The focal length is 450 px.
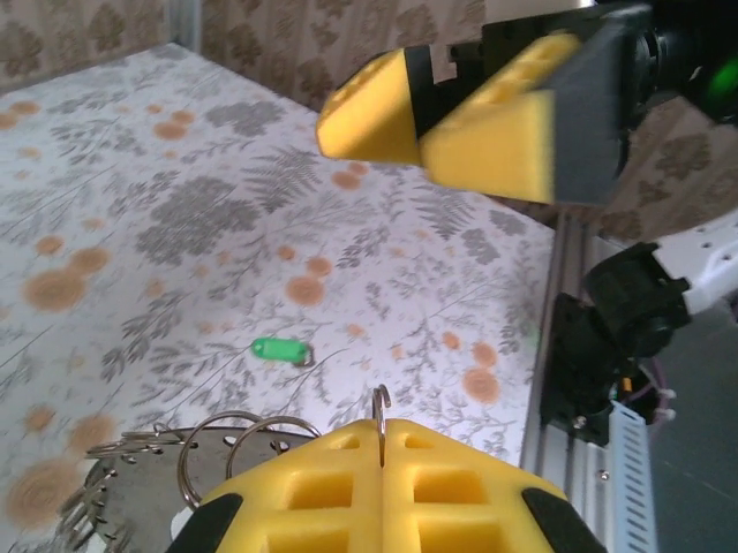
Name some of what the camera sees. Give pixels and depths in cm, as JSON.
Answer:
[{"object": "green-tagged key", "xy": [277, 348], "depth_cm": 40.6}]

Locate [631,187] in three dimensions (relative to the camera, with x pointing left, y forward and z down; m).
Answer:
(-0.391, 0.674, -0.136)

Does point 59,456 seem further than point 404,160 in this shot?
Yes

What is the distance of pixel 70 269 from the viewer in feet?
1.327

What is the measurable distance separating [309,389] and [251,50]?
0.650m

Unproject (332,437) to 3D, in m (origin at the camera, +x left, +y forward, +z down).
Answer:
(0.007, 0.082, 0.029)

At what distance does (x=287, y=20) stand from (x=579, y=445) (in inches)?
28.93

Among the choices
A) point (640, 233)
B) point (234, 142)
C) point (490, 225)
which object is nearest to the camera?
point (234, 142)

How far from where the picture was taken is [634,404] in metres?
0.498

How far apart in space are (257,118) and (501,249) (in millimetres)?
405

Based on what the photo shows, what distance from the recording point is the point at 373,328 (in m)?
0.460

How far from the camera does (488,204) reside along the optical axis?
69.2 cm

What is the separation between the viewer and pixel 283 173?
1.950ft

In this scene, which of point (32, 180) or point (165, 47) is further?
point (165, 47)

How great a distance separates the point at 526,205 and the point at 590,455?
419 millimetres

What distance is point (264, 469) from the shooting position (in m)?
0.071

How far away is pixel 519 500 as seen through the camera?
2.40 inches

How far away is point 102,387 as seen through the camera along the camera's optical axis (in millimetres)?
342
